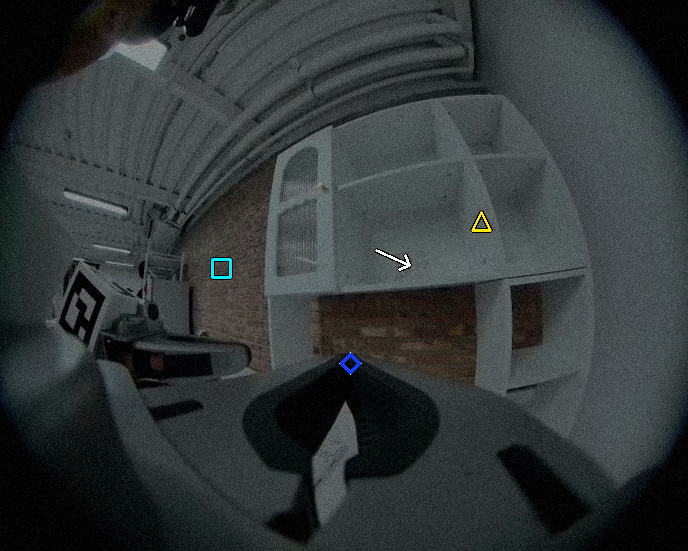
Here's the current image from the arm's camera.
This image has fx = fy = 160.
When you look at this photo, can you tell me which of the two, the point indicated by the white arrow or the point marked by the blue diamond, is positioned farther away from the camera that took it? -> The point indicated by the white arrow
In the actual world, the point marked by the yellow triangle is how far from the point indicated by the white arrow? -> 29.0 cm
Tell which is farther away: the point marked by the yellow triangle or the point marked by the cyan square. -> The point marked by the cyan square
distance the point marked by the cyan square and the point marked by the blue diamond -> 181.0 cm
